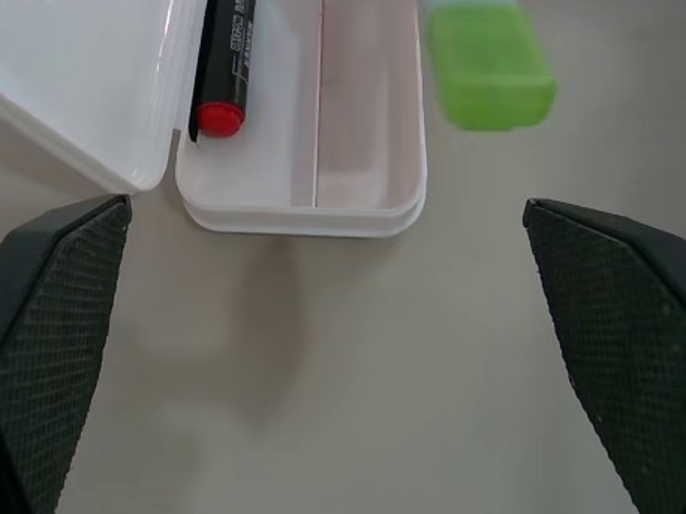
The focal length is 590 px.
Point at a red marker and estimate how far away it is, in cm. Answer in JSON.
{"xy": [229, 15], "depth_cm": 23.7}
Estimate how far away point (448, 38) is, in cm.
13.1
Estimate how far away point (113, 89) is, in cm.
18.8
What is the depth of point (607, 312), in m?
0.077
